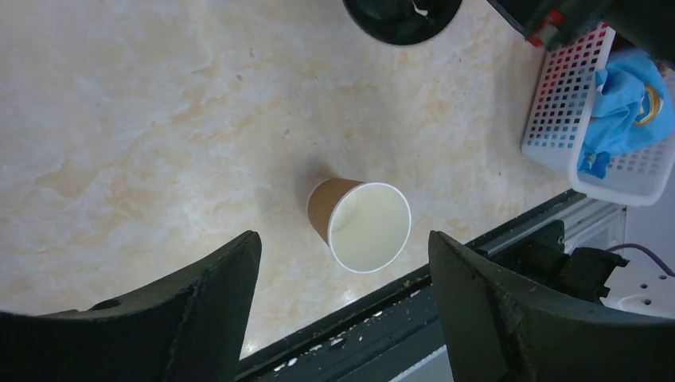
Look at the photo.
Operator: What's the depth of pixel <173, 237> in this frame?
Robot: 32.7 centimeters.
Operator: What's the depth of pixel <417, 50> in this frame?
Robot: 40.5 centimeters.
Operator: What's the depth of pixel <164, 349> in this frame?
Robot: 6.8 centimeters.
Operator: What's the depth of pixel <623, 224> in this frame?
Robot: 71.5 centimeters.
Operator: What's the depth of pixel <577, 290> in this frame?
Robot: 45.2 centimeters.
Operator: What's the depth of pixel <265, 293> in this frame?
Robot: 38.4 centimeters.
